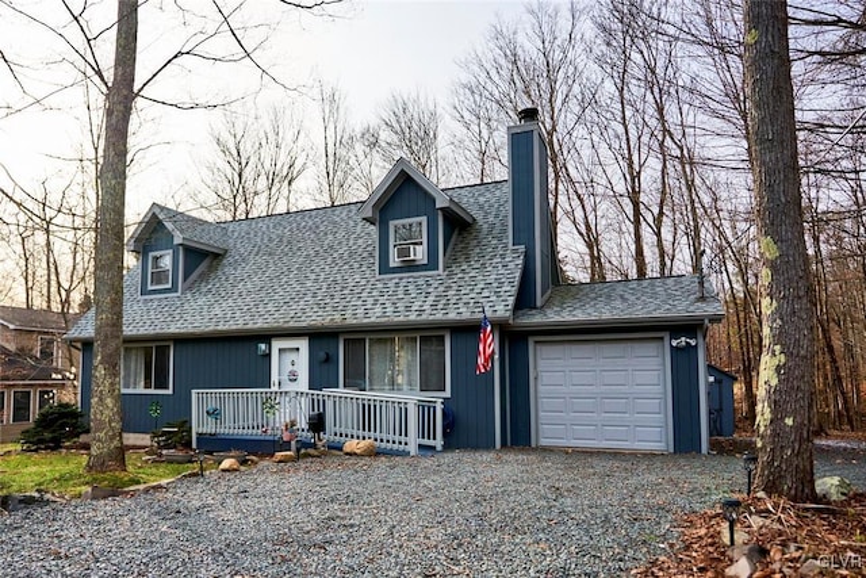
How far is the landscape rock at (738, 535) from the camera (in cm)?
378.7
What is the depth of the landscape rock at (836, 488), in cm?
448.0
